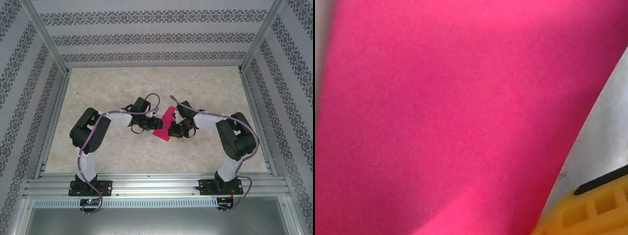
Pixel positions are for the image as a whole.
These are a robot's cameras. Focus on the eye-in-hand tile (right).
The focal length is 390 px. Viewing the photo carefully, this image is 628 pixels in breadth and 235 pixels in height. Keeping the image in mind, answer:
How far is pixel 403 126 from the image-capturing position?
9.9cm

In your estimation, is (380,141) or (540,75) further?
(540,75)

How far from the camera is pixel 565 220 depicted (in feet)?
0.460

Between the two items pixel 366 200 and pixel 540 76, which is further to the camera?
pixel 540 76

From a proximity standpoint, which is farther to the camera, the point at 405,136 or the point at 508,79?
the point at 508,79

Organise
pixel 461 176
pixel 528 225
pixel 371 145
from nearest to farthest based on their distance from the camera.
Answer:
pixel 371 145 → pixel 461 176 → pixel 528 225

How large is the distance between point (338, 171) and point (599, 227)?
0.085 meters

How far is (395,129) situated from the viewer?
9.7 cm

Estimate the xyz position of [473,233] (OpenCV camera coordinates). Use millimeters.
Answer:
(1, 38, 125)

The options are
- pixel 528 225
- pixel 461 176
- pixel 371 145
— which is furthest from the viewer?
pixel 528 225

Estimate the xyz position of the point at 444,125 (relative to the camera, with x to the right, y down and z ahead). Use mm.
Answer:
(-8, 2, 110)

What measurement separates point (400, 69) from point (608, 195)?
8.6cm

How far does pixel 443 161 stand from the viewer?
0.364 ft

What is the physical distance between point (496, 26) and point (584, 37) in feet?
0.151

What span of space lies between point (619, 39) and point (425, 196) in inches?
4.30

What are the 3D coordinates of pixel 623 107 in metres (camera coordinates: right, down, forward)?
(0.078, -0.005, 0.209)

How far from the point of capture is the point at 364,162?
0.300ft

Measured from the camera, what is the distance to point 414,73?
0.327 feet

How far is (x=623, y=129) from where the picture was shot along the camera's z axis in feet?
0.695

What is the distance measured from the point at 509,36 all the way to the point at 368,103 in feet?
0.173

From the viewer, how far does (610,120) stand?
0.198m

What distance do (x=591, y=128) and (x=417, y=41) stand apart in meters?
0.111

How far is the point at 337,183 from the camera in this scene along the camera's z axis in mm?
86
